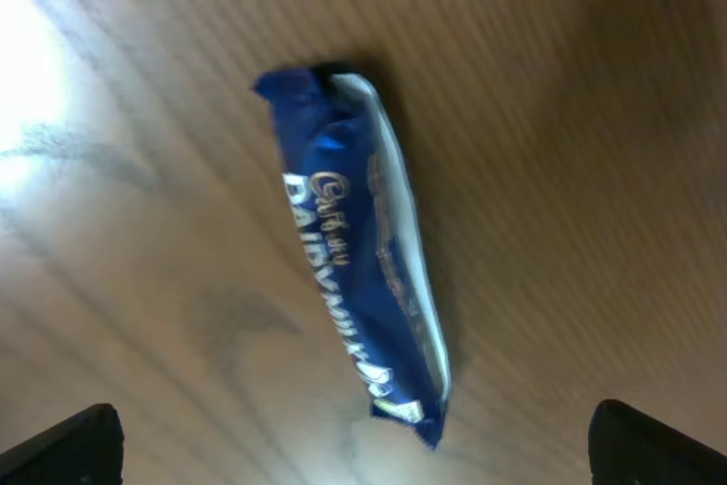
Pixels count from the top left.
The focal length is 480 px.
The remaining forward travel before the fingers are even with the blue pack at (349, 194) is 7cm.
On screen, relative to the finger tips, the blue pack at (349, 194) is higher.
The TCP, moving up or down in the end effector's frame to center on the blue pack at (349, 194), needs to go 3cm up.
